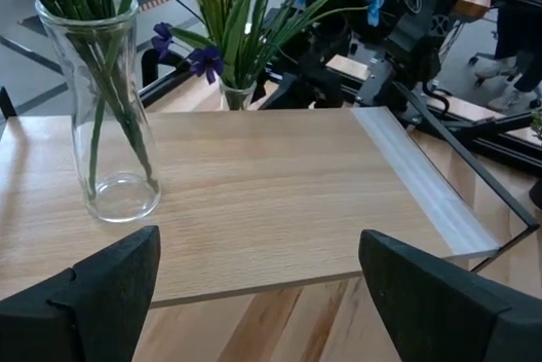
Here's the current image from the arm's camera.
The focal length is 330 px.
Give the up/down error between the gripper's forward axis and the vase located at (92,42), measured in the wrist camera view. -> Up: 6.7 centimeters
Must the jaws be moved left so they line up with the vase located at (92,42)? Return a boolean. -> True
